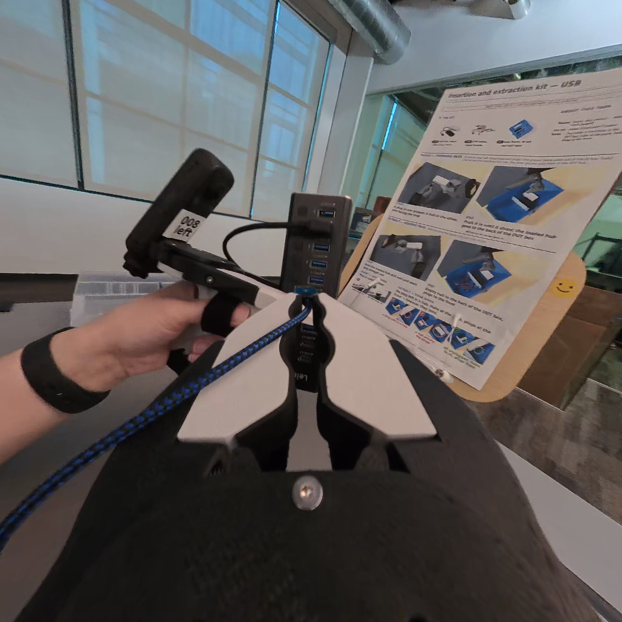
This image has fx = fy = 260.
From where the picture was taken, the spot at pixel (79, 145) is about 2.05 meters away.
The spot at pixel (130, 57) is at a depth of 2.04 meters.
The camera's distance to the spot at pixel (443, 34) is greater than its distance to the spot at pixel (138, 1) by 0.45 meters.
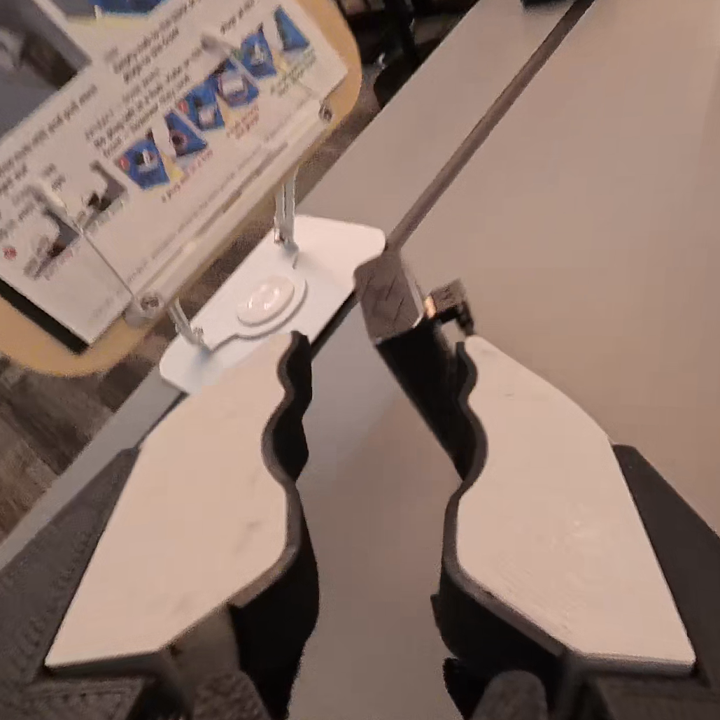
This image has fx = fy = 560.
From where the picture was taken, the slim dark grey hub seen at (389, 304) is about 0.23 meters away.
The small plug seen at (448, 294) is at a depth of 0.25 meters.
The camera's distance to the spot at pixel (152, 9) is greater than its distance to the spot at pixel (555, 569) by 0.31 meters.
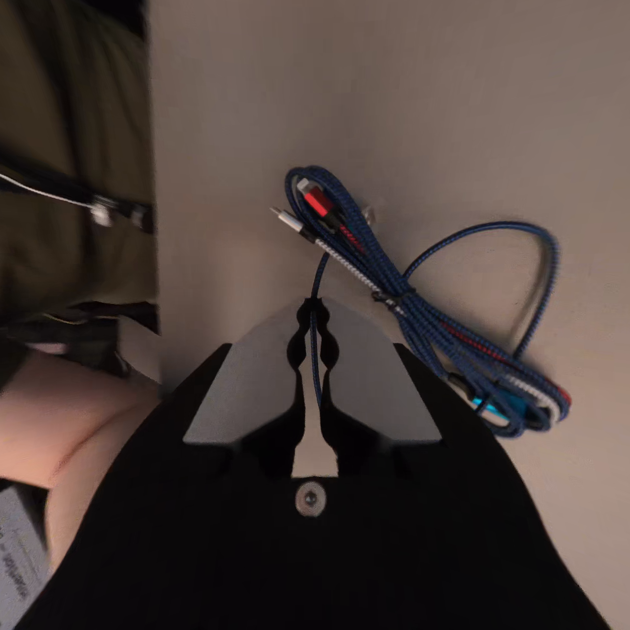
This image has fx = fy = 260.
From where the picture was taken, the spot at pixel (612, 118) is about 0.11 meters away.
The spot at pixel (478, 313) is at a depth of 0.15 meters.
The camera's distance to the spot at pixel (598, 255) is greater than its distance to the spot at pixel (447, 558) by 0.08 meters.
